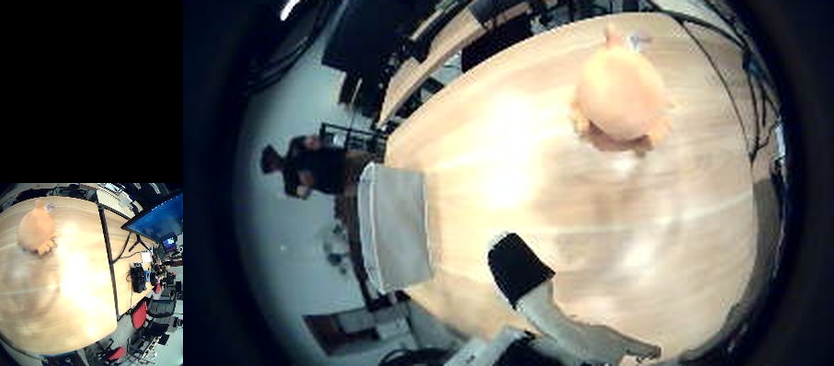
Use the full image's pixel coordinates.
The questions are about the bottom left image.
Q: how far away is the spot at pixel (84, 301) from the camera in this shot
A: 10.0 inches
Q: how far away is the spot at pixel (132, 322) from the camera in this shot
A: 32.3 inches
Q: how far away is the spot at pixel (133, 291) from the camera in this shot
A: 17.5 inches
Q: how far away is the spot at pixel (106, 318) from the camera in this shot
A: 11.6 inches
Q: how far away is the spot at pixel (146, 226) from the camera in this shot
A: 9.2 inches
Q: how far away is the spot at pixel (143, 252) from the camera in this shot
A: 21.1 inches
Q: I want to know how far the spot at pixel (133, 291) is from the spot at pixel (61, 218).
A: 24.1 inches
